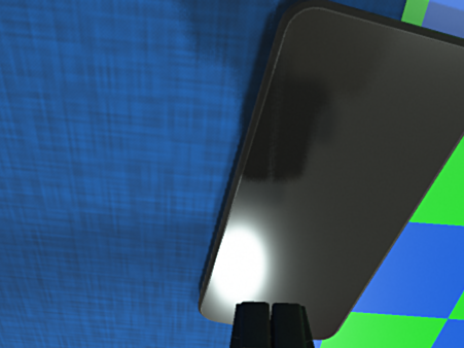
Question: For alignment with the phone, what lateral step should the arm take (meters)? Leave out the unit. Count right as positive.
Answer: 0.023

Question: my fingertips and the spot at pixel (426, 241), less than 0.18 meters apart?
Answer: Yes

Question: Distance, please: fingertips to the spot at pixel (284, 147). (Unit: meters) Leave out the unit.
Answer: 0.058

